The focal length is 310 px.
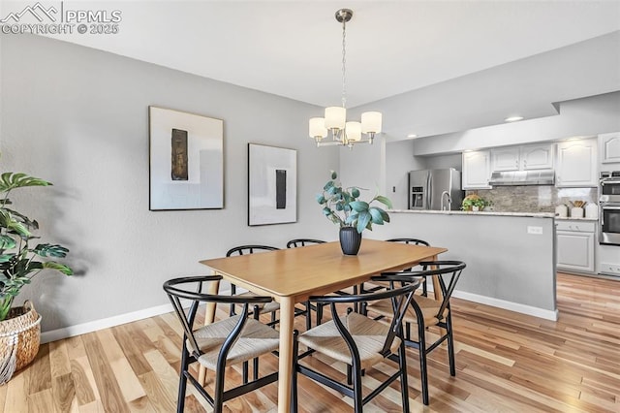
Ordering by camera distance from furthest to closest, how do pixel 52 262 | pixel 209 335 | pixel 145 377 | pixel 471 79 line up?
pixel 471 79 → pixel 52 262 → pixel 145 377 → pixel 209 335

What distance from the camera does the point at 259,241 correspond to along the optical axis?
3881 millimetres

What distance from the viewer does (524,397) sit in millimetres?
1818

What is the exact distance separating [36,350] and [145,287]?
3.01ft

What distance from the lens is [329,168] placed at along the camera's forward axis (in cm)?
474

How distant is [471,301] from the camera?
3457 mm

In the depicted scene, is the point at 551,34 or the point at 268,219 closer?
the point at 551,34

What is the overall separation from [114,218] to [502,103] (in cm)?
398

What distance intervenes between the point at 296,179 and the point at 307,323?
7.64ft

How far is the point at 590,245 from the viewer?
14.5 feet

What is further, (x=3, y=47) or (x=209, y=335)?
(x=3, y=47)

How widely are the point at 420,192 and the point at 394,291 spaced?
483cm

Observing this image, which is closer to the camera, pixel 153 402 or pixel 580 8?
pixel 153 402

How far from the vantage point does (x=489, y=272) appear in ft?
11.0

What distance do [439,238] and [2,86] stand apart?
4.37 metres

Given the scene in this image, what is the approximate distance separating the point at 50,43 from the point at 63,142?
821mm

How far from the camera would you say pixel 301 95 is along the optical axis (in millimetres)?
3992

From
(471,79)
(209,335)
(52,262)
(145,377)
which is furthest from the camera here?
(471,79)

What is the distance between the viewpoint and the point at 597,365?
214 cm

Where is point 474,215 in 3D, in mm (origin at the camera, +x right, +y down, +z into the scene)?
(1855, 104, 3465)

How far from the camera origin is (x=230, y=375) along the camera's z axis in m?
2.07

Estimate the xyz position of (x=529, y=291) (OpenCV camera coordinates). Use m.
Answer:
(2.21, 0.85, 3.09)

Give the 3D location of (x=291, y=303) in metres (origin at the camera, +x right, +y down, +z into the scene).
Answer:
(-0.09, 0.44, 1.39)
